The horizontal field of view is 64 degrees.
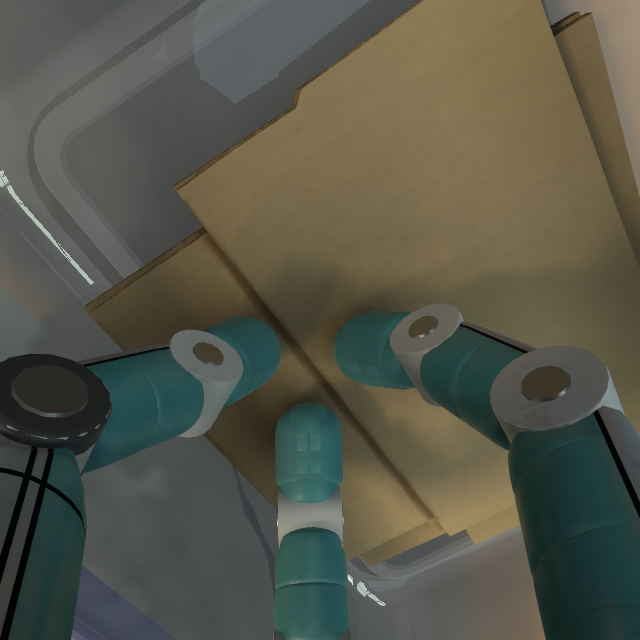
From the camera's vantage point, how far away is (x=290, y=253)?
0.127 metres

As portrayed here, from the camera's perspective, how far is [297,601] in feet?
0.383

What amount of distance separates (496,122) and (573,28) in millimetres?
27

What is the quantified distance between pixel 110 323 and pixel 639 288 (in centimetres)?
14.3

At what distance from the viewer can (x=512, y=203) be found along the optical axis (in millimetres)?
127

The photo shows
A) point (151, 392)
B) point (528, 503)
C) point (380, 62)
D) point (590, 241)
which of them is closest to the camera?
point (528, 503)

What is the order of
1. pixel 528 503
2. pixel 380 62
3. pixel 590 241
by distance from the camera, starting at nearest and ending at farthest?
pixel 528 503, pixel 380 62, pixel 590 241

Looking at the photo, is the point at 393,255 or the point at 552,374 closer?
the point at 552,374

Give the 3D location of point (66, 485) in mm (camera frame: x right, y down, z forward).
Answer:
(-32, 21, 66)

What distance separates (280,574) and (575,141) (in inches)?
4.92

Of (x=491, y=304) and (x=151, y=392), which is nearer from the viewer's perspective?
(x=151, y=392)

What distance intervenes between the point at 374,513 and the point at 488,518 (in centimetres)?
4.5

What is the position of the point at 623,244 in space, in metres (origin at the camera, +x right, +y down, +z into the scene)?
(0.080, -0.020, 0.135)

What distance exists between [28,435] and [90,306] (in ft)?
0.230

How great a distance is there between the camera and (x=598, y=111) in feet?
0.413

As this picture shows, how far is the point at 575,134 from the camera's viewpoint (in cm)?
12.2

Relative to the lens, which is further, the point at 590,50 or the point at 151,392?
the point at 590,50

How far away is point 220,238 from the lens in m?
0.124

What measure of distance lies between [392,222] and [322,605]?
91 millimetres

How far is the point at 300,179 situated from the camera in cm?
12.0

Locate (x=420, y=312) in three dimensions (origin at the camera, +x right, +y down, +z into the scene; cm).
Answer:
(2.2, -0.2, 11.4)

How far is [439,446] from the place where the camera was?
16.0 cm

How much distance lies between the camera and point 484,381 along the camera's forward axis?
0.087m
